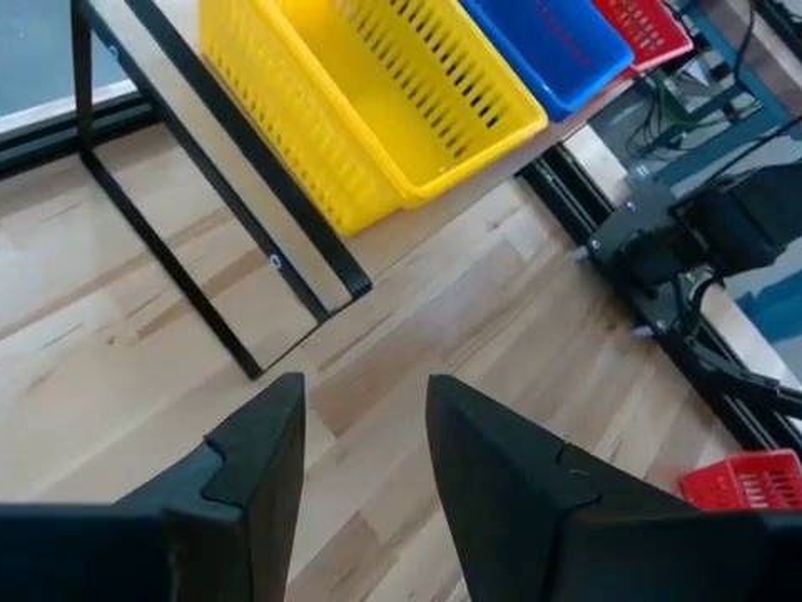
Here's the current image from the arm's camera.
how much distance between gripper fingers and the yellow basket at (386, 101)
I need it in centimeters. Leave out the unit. 24.2
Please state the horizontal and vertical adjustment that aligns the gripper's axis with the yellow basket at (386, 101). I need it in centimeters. right: 2.3; up: 6.0
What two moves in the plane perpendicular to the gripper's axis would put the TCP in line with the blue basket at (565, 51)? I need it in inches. right: 6.2; up: 3.8
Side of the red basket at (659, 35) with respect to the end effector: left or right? right
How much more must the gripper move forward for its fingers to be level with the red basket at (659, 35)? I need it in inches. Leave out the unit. 12.8
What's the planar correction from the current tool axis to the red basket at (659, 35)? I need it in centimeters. right: 22.4; up: 10.6
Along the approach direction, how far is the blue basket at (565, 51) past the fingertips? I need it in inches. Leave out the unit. 12.7
